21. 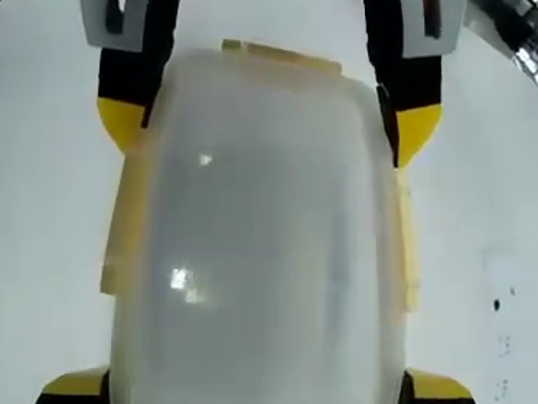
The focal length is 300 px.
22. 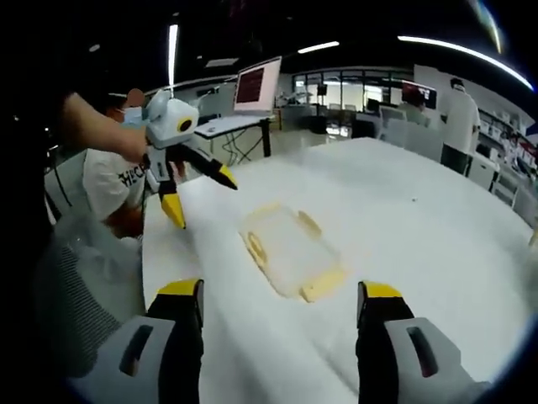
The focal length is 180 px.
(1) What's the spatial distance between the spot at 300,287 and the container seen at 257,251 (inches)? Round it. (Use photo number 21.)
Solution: Roughly 1 inch.
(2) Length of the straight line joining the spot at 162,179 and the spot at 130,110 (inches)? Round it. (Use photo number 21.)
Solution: Roughly 2 inches.
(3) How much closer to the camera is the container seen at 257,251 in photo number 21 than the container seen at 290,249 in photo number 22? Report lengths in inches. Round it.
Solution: 5 inches.
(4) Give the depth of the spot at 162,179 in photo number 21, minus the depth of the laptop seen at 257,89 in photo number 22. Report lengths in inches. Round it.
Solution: -19 inches.
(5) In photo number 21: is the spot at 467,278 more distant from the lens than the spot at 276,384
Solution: Yes.
